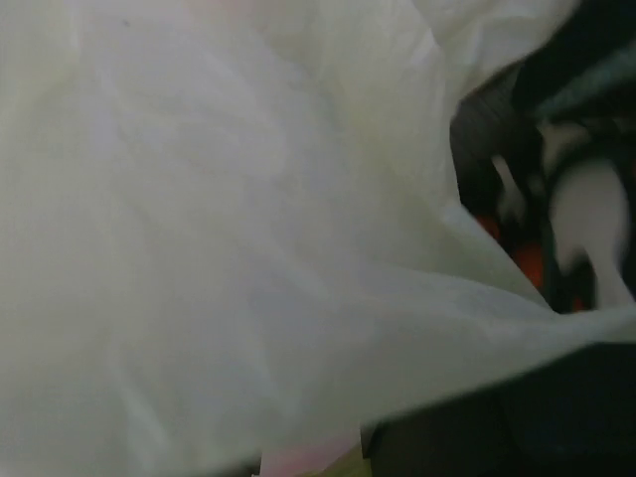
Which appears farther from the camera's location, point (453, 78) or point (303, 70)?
point (303, 70)

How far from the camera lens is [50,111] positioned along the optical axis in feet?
0.541

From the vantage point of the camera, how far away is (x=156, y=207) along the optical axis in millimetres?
163

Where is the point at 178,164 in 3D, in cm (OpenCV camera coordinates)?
(-5.9, -3.1, 16.2)

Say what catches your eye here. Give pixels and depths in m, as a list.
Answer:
- bag [248, 219]: 0.158 m

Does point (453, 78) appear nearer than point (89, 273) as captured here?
Yes

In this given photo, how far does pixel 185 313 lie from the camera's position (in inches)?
6.23

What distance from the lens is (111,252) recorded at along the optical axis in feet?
0.541

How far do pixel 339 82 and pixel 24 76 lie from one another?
0.429 feet

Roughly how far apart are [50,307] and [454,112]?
0.603ft

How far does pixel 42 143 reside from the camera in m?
0.166

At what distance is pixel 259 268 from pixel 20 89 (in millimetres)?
126

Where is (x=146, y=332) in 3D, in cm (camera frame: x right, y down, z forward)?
(-7.2, 3.9, 16.2)

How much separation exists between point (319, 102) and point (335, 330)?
94 mm

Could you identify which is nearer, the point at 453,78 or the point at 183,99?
the point at 453,78

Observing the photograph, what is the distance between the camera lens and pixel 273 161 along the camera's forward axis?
159 mm

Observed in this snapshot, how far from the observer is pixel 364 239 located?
0.155m

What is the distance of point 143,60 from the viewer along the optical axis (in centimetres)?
16.4
